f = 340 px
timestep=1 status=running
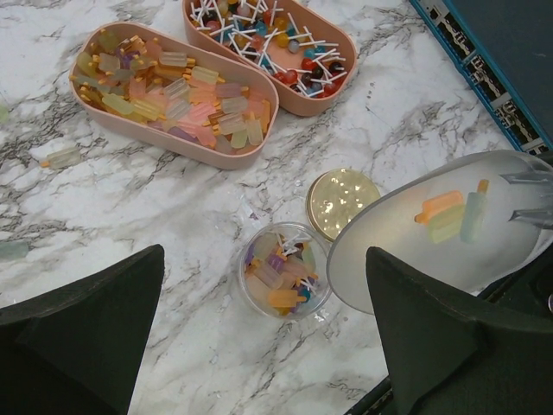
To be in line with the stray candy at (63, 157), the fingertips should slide 20 centimetres left.
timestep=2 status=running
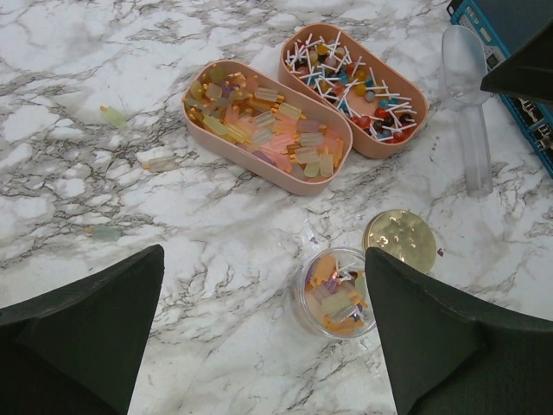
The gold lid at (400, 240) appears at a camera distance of 38 centimetres.
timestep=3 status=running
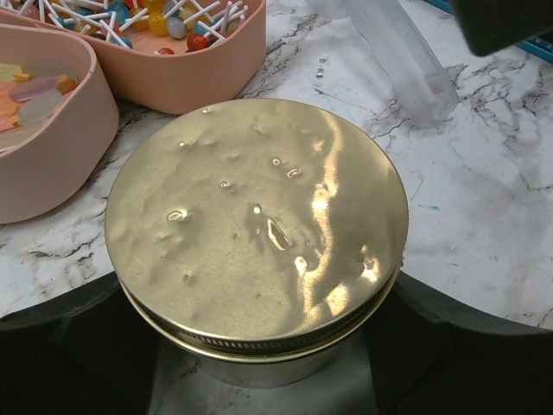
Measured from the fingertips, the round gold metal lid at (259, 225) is 7 centimetres away.
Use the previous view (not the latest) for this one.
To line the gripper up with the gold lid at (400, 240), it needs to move 14 centimetres right.
